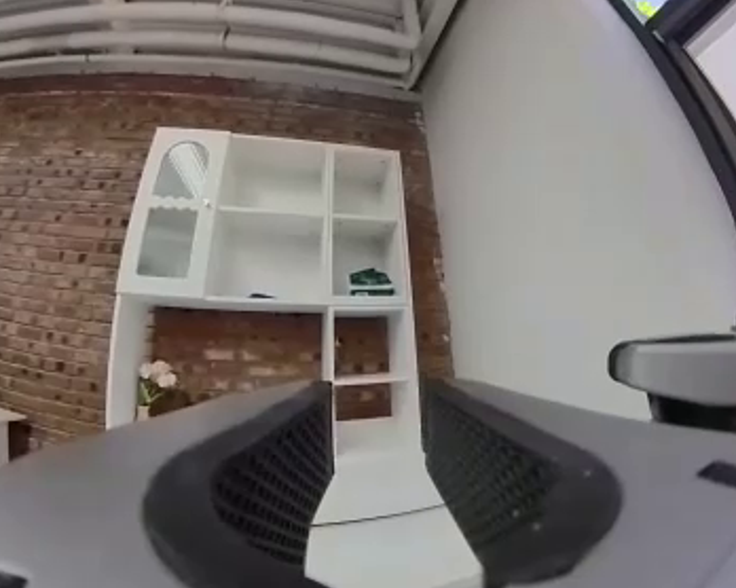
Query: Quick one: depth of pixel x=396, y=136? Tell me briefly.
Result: The camera is separated from pixel x=396, y=136 by 1706 millimeters.
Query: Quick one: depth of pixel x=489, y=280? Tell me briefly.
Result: The camera is separated from pixel x=489, y=280 by 1283 millimeters.
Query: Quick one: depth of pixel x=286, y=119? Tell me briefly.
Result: The camera is separated from pixel x=286, y=119 by 1552 millimeters.
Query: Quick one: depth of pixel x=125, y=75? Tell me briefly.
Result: The camera is separated from pixel x=125, y=75 by 1359 millimeters.
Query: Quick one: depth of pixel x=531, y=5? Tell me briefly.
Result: The camera is separated from pixel x=531, y=5 by 839 millimeters.
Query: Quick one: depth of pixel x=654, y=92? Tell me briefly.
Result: The camera is separated from pixel x=654, y=92 by 549 millimeters.
